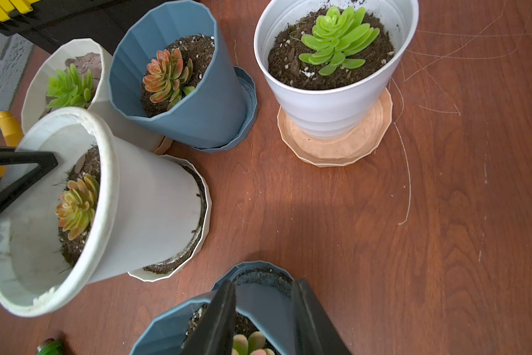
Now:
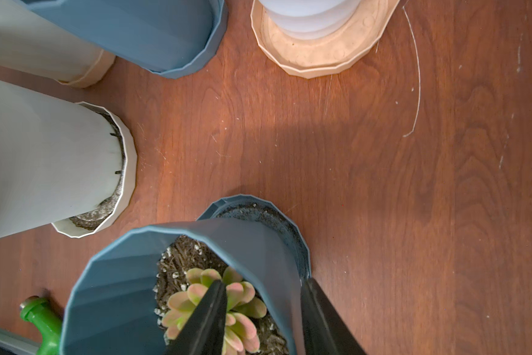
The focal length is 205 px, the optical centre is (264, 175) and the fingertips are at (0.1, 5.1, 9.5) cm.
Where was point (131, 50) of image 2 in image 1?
[187, 135]
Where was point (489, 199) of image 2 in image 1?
[473, 288]
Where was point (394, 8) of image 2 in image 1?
[388, 124]
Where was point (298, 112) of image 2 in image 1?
[311, 193]
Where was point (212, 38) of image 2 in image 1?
[245, 128]
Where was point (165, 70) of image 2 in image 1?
[206, 148]
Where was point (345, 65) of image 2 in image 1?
[350, 161]
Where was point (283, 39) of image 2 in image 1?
[301, 135]
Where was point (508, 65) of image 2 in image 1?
[477, 177]
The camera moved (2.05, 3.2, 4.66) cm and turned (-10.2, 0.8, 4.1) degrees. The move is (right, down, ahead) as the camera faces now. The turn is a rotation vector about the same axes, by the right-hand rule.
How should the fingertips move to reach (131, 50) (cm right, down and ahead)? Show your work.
In image 1: (187, 135)
Lens distortion: small, but non-square pixels can throw off triangulation
Depth by eye ~ 18.3 cm
Right of the camera ~ -11.9 cm
Down from the camera ~ -10.4 cm
Offset = (right, down, depth) - fingertips = (-11.9, -10.4, 18.3) - (0.1, 5.1, 9.5) = (-12.0, -15.5, 8.8) cm
Would the fingertips close on that exact spot? no
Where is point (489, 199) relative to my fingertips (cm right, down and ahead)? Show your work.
In image 1: (473, 288)
Lens distortion: small, but non-square pixels can throw off triangulation
Depth by eye ~ 16.9 cm
Right of the camera = (x - centre x) * depth / focal length = (489 - 264) * 16.9 / 205 = 18.5 cm
Down from the camera = (y - centre y) * depth / focal length = (199 - 175) * 16.9 / 205 = 2.0 cm
Offset = (right, down, depth) - fingertips = (18.5, 2.0, 16.9) - (0.1, 5.1, 9.5) = (18.4, -3.1, 7.4) cm
Would the fingertips close on that exact spot? no
